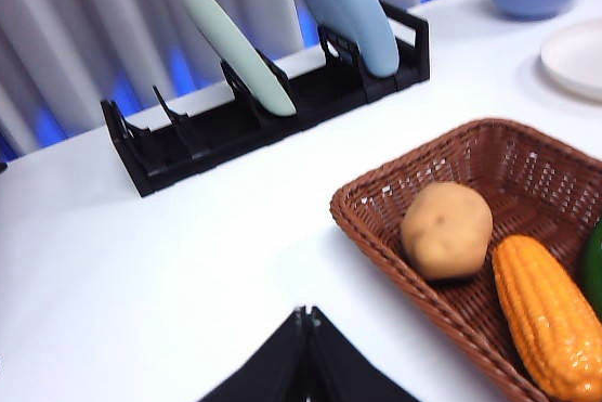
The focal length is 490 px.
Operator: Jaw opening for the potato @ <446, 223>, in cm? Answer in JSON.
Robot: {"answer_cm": 6.5}
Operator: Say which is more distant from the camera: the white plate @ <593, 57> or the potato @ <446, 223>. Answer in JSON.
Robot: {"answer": "white plate"}
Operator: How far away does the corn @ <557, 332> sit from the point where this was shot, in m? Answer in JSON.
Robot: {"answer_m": 0.293}
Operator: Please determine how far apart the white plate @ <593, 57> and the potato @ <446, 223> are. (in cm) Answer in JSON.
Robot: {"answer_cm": 40.7}
